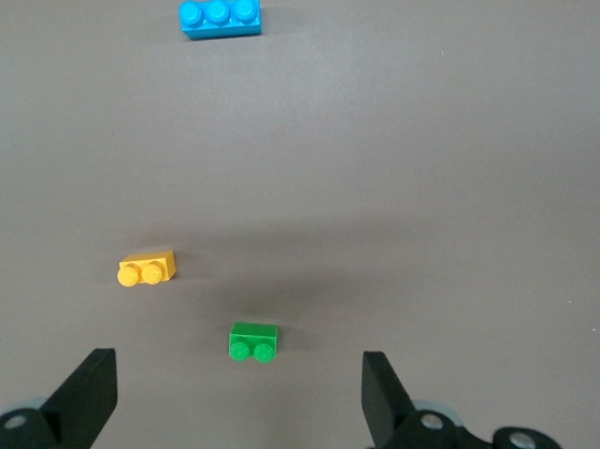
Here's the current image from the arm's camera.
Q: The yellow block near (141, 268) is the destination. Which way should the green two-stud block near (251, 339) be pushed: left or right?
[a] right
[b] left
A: [b] left
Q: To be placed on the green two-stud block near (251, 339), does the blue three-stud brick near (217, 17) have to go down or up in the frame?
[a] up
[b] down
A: [b] down
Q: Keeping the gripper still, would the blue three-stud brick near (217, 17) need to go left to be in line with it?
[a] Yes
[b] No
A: [b] No
